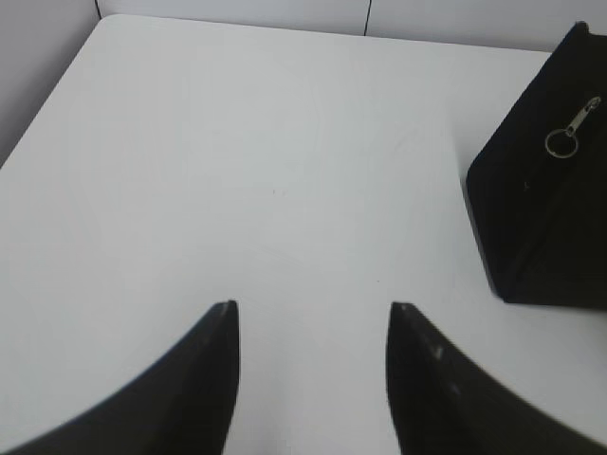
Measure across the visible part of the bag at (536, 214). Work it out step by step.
Actual span: about 19.1 cm
Edges: (536, 75), (536, 303)
Span in the image = 303 - 75 = 228 px
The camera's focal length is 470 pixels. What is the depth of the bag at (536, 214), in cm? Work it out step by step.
Distance = focal length * actual span / span in the image = 470 * 19.1 / 228 = 39.4 cm
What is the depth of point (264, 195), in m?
0.468
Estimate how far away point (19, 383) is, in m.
0.331
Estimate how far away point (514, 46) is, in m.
0.732
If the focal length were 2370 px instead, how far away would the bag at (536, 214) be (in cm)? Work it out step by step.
Distance = focal length * actual span / span in the image = 2370 * 19.1 / 228 = 198.5 cm
